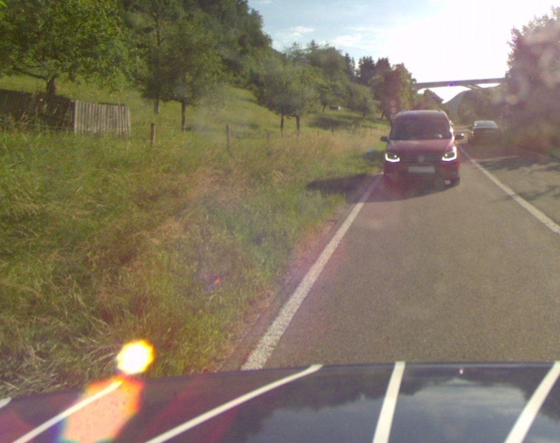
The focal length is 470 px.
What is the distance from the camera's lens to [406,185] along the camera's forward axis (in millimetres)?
11635

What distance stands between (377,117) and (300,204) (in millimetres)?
70049

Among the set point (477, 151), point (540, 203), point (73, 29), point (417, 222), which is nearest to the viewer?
point (417, 222)

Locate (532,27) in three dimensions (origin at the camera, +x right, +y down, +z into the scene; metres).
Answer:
(14.86, -11.21, 24.09)

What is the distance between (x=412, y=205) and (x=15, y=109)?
34.3 ft

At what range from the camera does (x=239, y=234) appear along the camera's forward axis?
6.89m

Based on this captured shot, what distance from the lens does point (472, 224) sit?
7056 millimetres

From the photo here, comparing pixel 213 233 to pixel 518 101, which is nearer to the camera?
pixel 213 233

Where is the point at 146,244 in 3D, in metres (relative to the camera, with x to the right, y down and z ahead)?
(-1.43, 0.20, 6.20)

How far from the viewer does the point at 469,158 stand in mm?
17391

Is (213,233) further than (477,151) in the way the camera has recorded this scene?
No

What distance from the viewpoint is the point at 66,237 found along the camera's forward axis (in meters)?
6.27

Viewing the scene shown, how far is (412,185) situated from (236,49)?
5250 centimetres

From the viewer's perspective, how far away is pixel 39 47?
14.0 m

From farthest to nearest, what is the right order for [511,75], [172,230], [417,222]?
[511,75] > [417,222] > [172,230]

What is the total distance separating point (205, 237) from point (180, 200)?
4.85ft

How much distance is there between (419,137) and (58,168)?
8311mm

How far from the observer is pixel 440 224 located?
7.28 m

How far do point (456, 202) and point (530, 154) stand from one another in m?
11.9

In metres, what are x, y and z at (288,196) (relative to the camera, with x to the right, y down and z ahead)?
(0.25, -0.51, 9.91)

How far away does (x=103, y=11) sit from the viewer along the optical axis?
501 inches

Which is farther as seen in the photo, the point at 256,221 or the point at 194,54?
the point at 194,54

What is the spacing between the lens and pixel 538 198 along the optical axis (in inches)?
341
